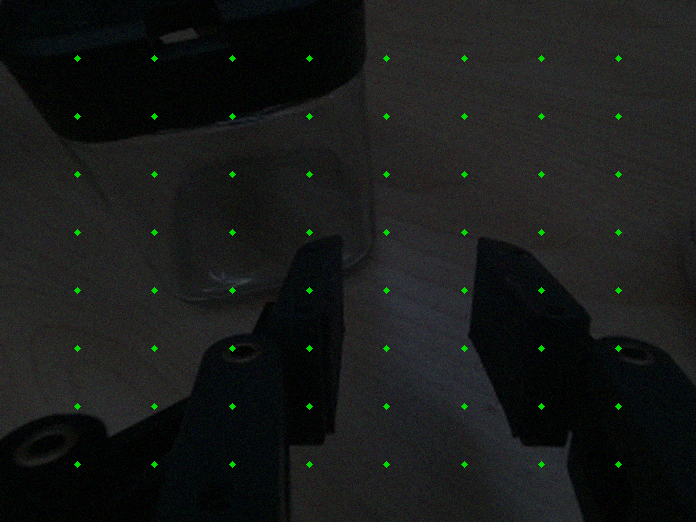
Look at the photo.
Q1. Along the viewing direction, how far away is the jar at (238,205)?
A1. 12.1 centimeters

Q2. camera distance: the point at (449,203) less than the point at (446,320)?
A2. No

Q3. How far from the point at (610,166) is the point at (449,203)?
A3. 6.4 centimeters

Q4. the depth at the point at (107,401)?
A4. 13.6 centimeters

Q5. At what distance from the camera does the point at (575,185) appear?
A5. 16.9 centimeters

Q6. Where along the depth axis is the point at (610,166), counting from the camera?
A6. 17.3 centimeters

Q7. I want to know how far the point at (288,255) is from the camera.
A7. 14.2 centimeters

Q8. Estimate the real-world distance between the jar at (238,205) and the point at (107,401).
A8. 6.9 centimeters

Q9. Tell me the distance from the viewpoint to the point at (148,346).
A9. 14.6 centimeters

